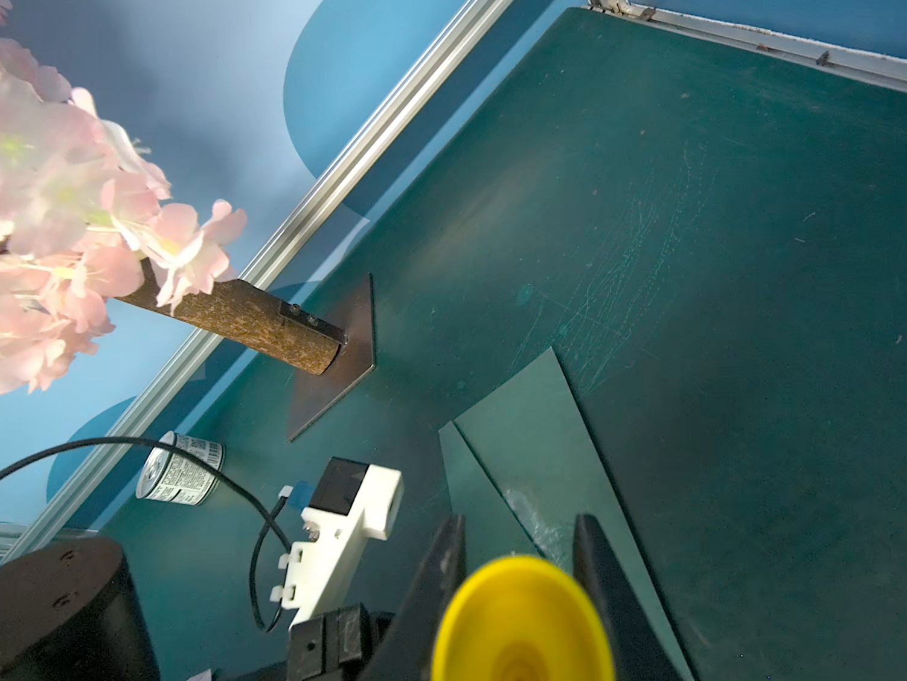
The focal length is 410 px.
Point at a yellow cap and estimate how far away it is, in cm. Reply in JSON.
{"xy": [496, 650], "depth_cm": 7.0}
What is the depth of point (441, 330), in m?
0.375
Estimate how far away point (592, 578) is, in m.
0.079
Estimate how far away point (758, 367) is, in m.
0.210
